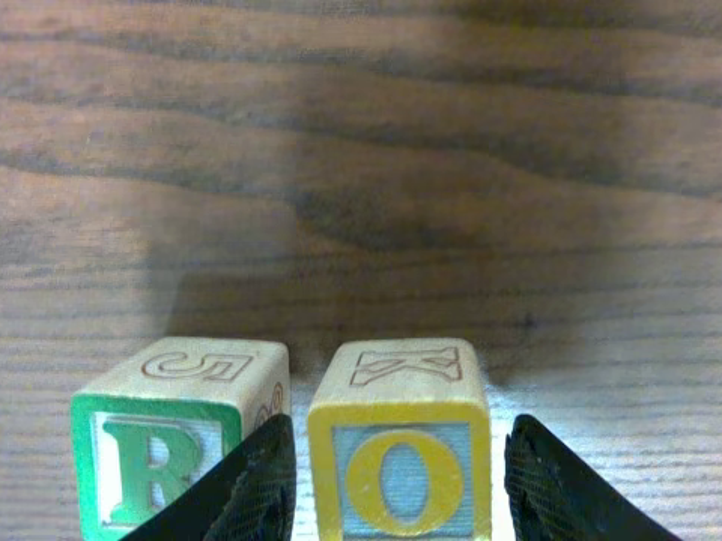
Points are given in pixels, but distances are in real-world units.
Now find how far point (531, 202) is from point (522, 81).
2.4 cm
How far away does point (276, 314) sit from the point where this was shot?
11.0 cm
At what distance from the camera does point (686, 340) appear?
10.0 cm
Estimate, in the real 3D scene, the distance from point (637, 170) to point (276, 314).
8.1 cm
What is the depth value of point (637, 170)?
9.4 cm
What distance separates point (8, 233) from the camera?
11.4 cm
